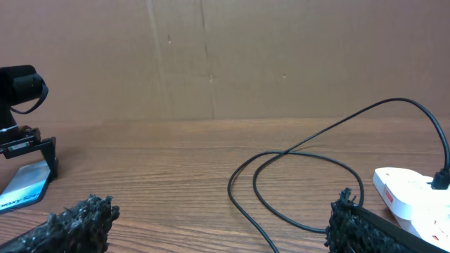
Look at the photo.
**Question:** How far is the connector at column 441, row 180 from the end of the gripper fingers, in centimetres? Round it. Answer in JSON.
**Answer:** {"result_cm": 30}

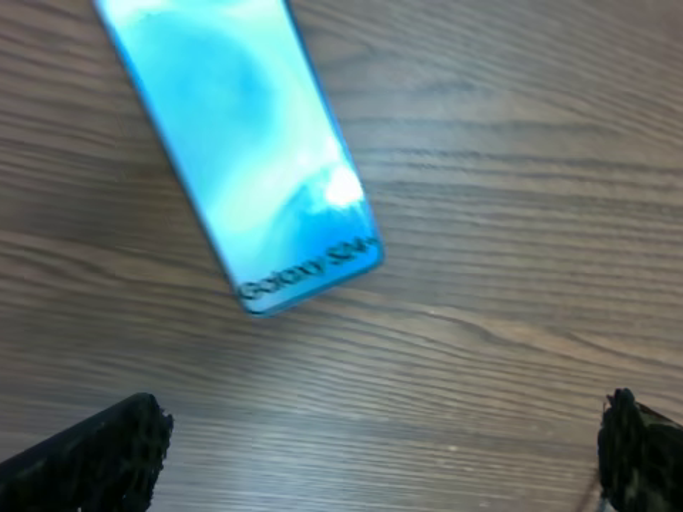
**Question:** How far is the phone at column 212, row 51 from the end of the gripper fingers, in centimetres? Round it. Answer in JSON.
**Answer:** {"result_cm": 18}

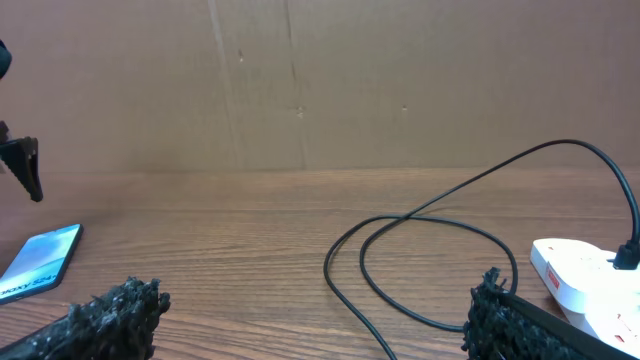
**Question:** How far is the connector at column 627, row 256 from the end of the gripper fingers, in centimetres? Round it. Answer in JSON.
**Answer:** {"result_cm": 30}

